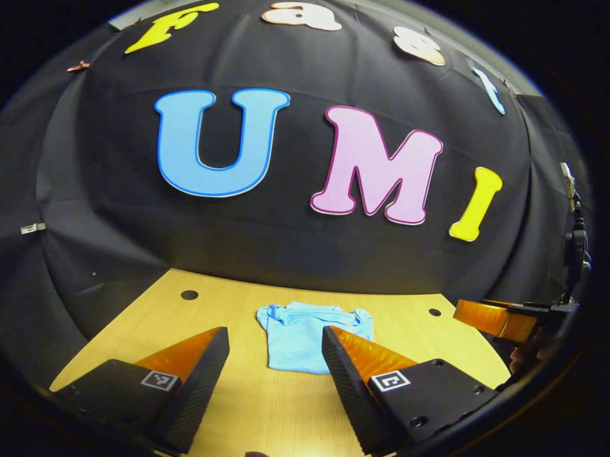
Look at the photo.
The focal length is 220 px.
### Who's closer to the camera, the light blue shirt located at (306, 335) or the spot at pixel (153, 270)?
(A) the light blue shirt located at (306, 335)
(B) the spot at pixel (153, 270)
A

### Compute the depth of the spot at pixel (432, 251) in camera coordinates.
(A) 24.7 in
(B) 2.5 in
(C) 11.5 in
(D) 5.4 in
A

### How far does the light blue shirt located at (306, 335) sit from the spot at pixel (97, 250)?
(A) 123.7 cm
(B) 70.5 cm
B

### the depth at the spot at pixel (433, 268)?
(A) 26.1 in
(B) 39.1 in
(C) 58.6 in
A

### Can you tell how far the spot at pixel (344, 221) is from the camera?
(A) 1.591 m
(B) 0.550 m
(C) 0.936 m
B

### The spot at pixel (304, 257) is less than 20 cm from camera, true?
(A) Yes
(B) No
B

